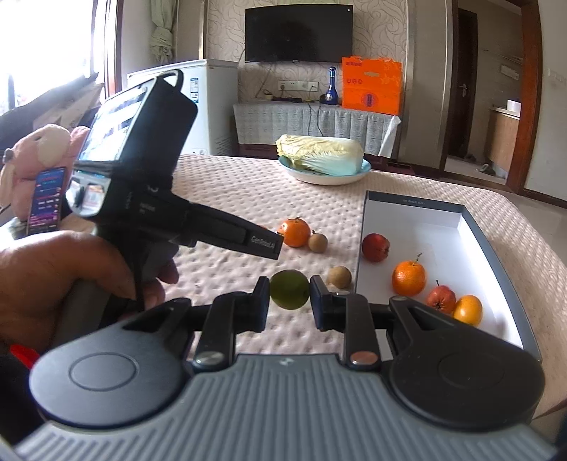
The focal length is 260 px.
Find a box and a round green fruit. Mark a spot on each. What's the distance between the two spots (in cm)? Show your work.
Box: at (455, 254), depth ≈ 30.9 cm
Round green fruit: at (289, 289), depth ≈ 12.7 cm
Difference across the image ≈ 23.2 cm
Depth difference = 30.9 − 12.7 = 18.2 cm
Total distance = √(difference across the image² + depth difference²) = √(23.2² + 18.2²) = 29.5 cm
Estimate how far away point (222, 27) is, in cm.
191.3
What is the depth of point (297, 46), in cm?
181.7
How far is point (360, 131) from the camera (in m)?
1.694
